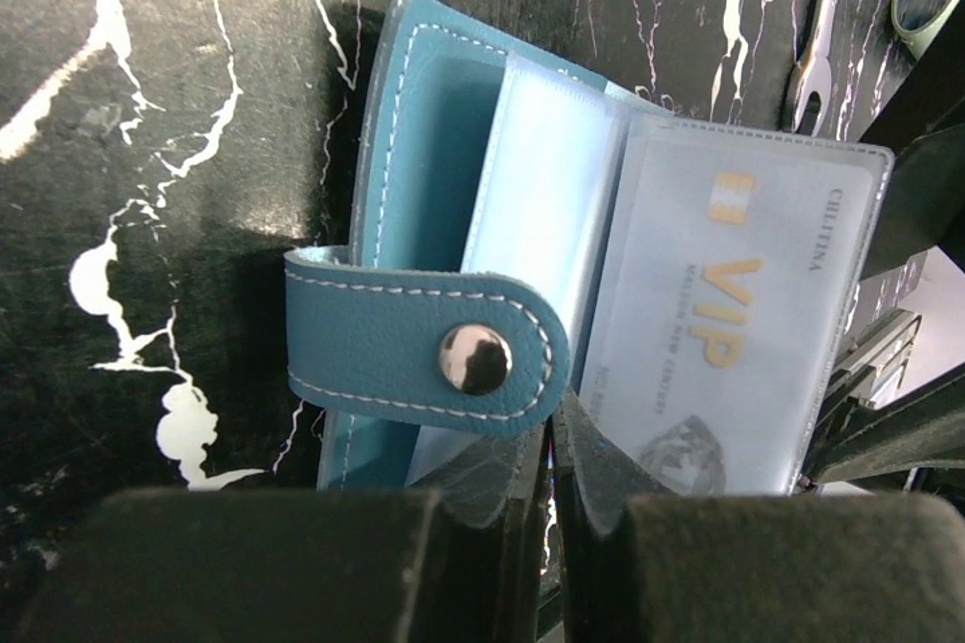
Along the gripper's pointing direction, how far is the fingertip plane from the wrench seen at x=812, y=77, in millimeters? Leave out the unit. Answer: 139
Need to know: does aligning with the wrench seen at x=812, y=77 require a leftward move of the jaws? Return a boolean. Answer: false
